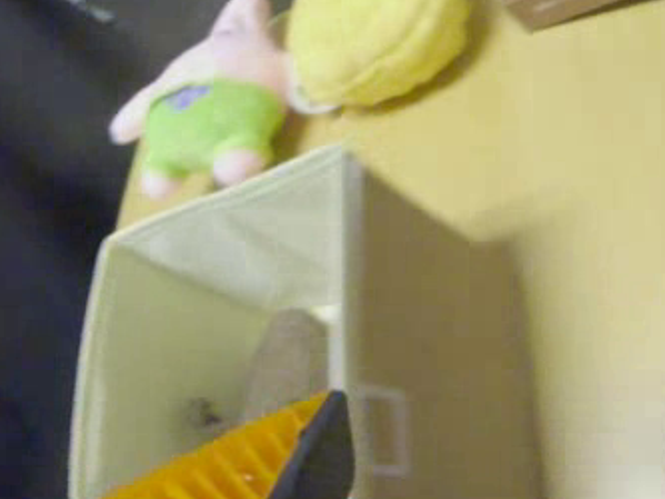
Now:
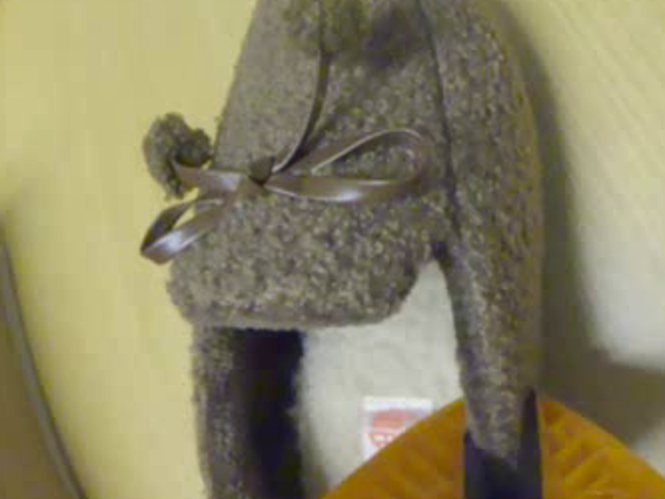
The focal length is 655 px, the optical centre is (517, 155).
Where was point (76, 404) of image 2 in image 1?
[576, 397]
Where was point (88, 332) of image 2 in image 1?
[616, 339]
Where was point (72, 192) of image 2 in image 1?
[614, 228]
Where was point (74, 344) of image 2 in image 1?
[593, 347]
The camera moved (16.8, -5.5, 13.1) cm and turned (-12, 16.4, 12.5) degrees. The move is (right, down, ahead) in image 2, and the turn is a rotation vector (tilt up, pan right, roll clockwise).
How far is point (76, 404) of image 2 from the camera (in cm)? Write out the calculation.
In image 1: (576, 397)
Lens distortion: too large to triangulate
Depth by eye ≈ 24.3 cm
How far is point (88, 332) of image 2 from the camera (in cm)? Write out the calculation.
In image 1: (616, 339)
Lens distortion: too large to triangulate
Depth by eye ≈ 25.0 cm
